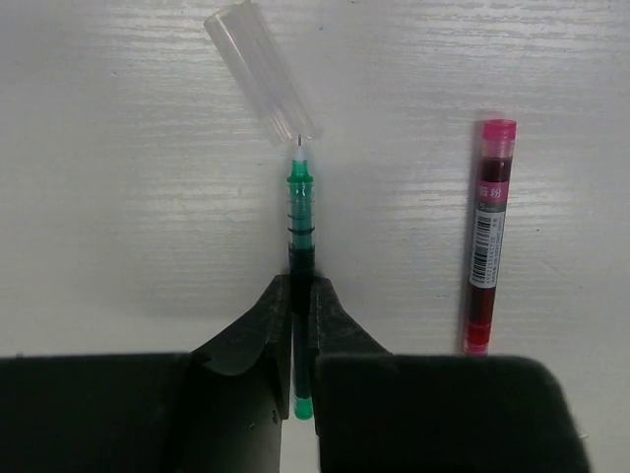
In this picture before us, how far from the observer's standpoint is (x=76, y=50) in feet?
0.375

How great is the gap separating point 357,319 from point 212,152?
0.084 meters

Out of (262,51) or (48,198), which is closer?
(262,51)

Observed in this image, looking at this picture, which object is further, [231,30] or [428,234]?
[428,234]

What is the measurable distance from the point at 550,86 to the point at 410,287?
0.265 feet

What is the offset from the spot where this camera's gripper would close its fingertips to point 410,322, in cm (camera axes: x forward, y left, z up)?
(0.6, -4.3, -1.6)

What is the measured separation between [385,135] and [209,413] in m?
0.102

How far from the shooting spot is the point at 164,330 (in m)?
0.159

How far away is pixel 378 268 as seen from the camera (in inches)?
5.72

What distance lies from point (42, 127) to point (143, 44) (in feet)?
0.146

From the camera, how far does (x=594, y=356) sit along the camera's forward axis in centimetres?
16.2

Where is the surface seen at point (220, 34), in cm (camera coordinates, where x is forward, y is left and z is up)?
(11.2, 2.9, 6.1)

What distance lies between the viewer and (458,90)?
0.118 meters

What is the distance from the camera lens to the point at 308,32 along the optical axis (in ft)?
0.366

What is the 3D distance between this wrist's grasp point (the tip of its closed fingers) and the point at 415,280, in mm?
43

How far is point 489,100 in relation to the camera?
0.391ft

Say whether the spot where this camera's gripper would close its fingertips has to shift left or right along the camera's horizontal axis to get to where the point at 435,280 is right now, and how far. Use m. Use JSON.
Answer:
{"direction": "right", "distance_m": 0.051}

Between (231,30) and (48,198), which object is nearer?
(231,30)

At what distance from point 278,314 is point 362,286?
54 mm

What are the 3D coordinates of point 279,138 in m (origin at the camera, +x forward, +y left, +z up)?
(0.125, 0.013, 0.034)

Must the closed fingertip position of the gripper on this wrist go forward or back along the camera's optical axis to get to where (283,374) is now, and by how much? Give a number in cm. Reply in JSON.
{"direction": "back", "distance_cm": 5.3}

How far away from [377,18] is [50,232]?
134 millimetres

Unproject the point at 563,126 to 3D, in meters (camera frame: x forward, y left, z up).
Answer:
(0.122, -0.079, 0.037)

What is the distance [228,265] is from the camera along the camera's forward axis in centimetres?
14.5

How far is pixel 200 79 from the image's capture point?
0.117 metres
